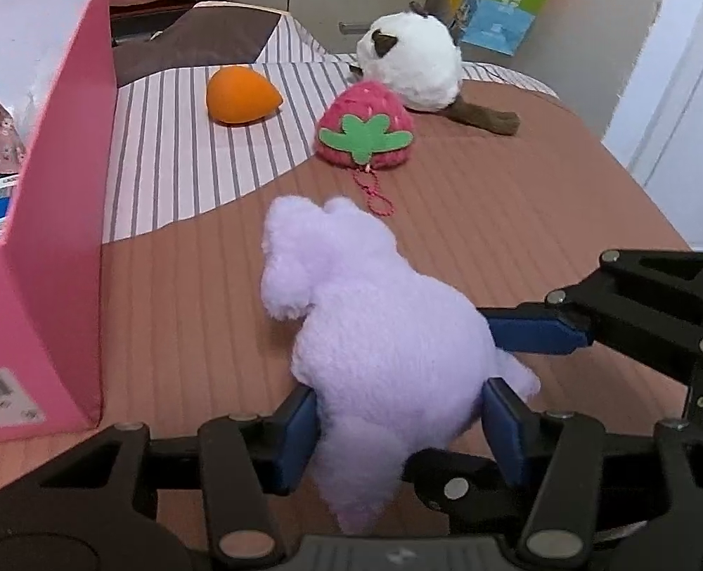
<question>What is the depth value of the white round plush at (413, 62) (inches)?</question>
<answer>14.1</answer>
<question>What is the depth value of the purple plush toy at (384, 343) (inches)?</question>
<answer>5.6</answer>
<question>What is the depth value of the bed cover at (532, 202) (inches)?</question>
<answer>13.3</answer>
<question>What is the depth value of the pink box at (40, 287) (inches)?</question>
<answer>5.7</answer>
